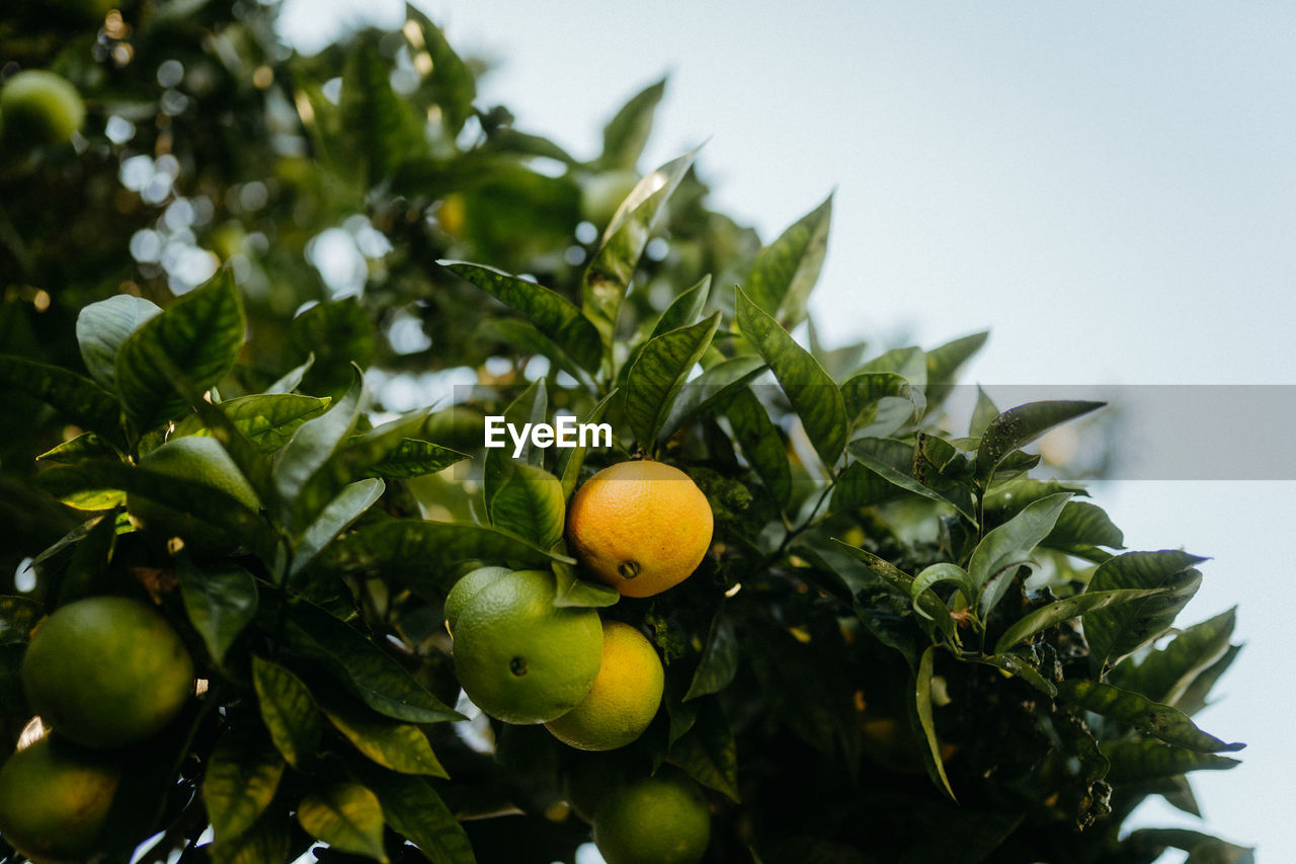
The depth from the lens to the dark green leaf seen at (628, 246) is 39.2 centimetres.
